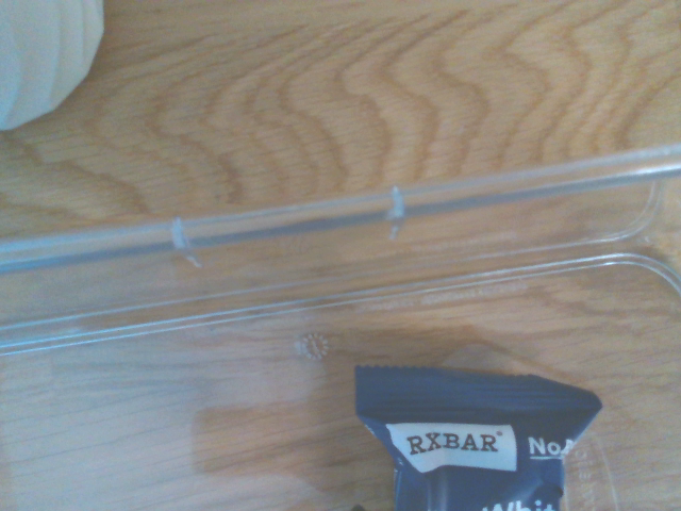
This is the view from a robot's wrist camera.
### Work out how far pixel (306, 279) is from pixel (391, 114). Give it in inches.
~2.2 inches

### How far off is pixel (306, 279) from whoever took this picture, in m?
~0.187 metres

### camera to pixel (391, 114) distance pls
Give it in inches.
~7.6 inches

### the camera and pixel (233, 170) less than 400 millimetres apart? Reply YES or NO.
YES

